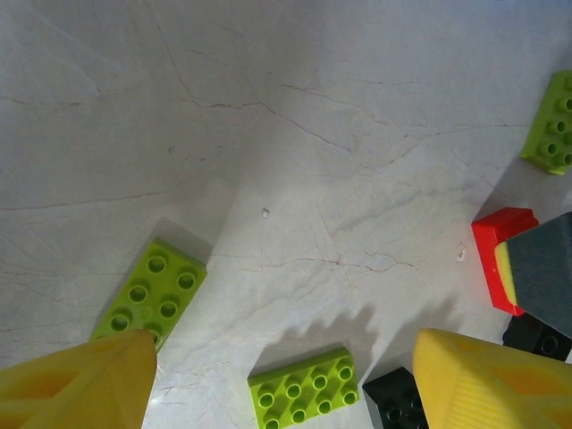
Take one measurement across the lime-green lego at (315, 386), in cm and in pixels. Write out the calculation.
Physical size ≈ 6.1 cm
Opposite edges: (254, 406), (354, 374)
Apparent size = sqrt((354 - 254)^2 + (406 - 374)^2) = 105 px
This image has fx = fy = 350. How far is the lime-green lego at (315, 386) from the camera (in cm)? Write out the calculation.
Distance = focal length * physical size / apparent size = 350 * 6.1 / 105 = 20.3 cm
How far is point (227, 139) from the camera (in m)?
0.191
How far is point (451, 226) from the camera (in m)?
0.230
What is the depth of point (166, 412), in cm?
19.4
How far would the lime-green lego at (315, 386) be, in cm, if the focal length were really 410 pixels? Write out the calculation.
Distance = focal length * physical size / apparent size = 410 * 6.1 / 105 = 23.8 cm
